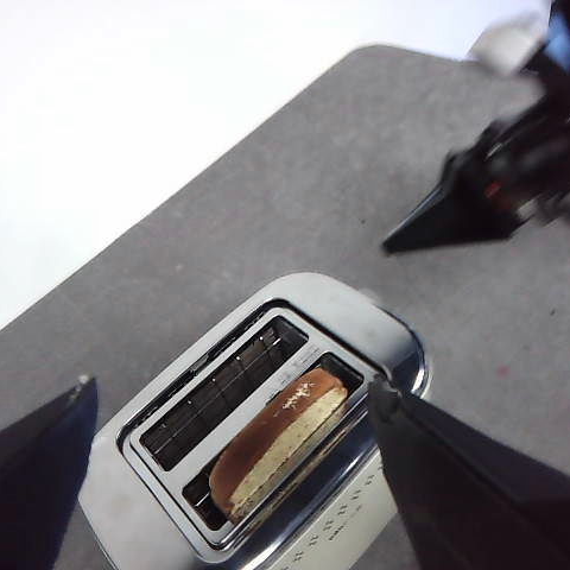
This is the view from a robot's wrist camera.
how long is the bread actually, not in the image About 10.7 centimetres, I think.
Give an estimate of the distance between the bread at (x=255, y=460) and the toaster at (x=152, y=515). Best guess: 8.8 centimetres.
